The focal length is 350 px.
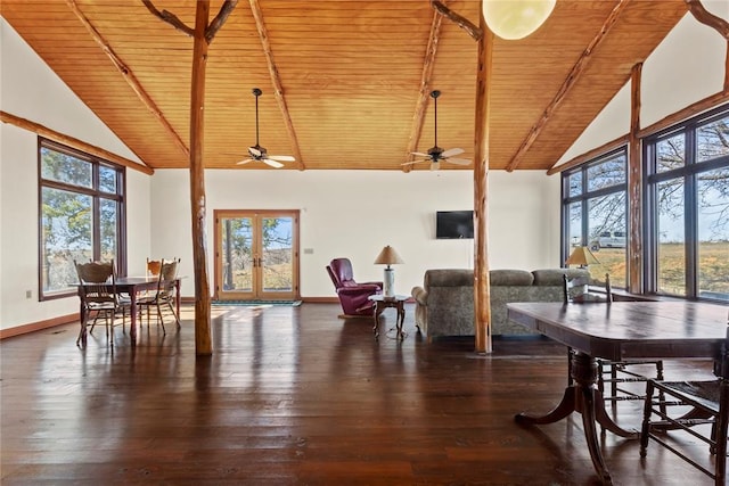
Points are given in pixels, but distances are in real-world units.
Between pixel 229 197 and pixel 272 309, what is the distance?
297 cm

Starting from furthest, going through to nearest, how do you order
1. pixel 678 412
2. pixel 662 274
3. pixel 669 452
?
pixel 662 274 → pixel 678 412 → pixel 669 452

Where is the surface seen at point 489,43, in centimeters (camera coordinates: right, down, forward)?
(144, -230, 399)

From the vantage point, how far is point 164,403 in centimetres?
268

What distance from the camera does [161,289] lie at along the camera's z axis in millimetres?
5062

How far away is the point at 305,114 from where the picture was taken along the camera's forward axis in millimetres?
6457

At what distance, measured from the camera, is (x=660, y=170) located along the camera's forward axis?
505cm

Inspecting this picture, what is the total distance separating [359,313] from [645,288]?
442cm

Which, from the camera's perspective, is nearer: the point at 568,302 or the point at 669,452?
the point at 669,452

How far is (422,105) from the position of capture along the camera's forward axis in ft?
19.9

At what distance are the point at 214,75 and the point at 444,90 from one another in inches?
148

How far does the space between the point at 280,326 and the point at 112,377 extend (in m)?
2.38

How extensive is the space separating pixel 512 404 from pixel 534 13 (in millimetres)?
2829

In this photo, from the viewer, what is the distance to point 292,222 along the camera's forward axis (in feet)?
26.6

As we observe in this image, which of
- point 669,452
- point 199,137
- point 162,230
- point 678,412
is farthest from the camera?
point 162,230

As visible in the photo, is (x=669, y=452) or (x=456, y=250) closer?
(x=669, y=452)

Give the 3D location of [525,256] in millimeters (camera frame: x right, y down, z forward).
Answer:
(3822, 324, 8211)

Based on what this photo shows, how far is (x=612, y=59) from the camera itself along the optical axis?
17.3ft

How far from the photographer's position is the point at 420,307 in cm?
470

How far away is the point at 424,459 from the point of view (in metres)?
1.97

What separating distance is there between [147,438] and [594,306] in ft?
10.2

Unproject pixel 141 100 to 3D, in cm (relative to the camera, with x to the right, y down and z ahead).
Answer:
(-384, -246, 598)

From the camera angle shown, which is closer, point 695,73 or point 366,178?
point 695,73
